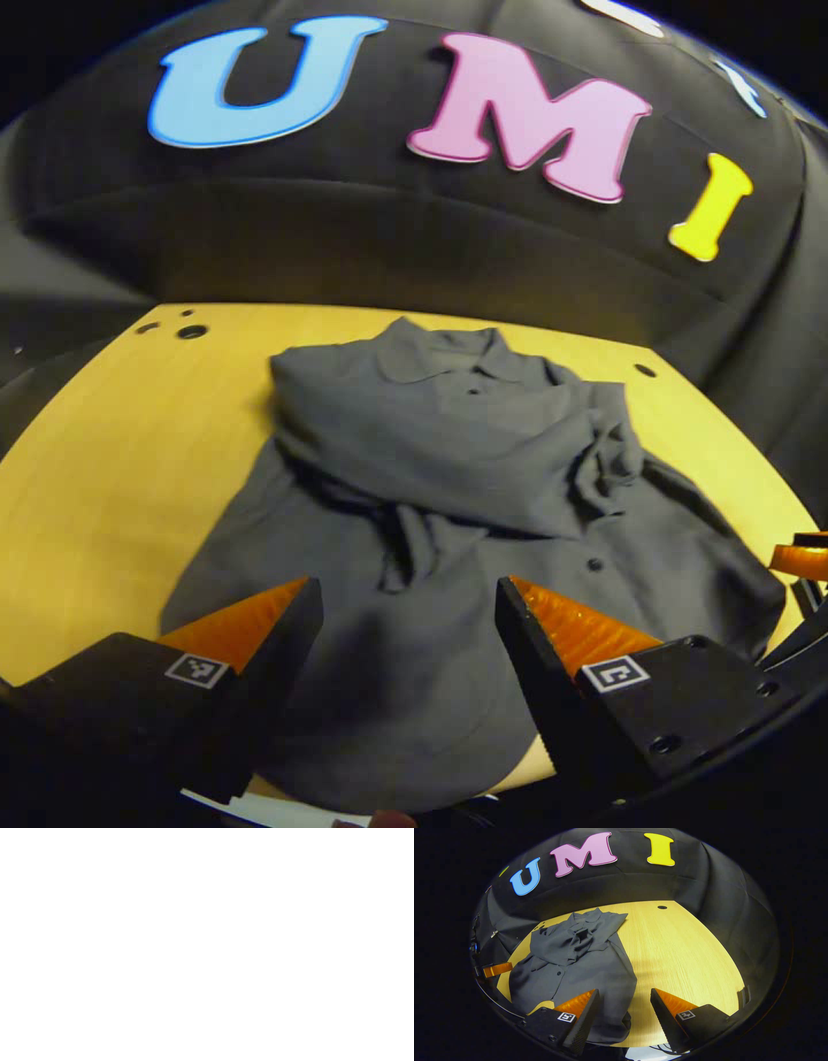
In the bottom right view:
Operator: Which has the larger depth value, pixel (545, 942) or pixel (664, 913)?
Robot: pixel (664, 913)
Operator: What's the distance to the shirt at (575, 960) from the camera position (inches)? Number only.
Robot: 11.8
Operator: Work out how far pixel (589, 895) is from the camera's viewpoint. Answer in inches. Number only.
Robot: 22.5
